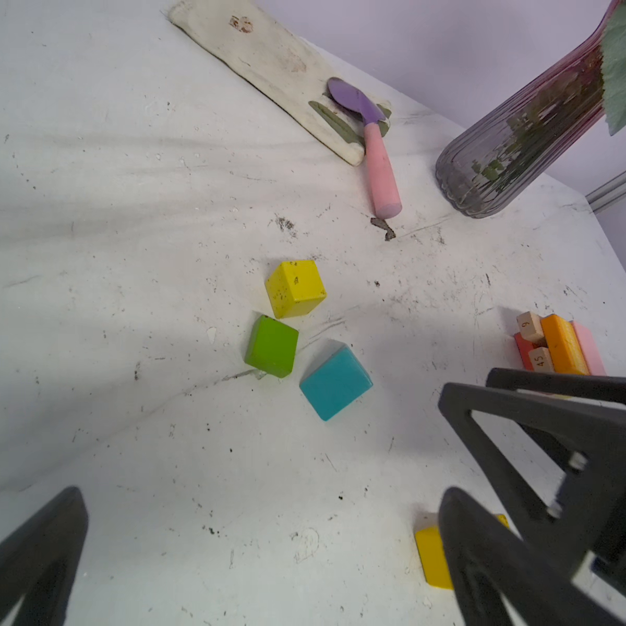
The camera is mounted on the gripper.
my fingertips and the pink block at (586,340), less than 32 cm apart? Format: JSON
Answer:
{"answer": false}
Please say distance from gripper finger tip until the green block at (270,355). In cm, please. Format: JSON
Answer:
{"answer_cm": 13.6}
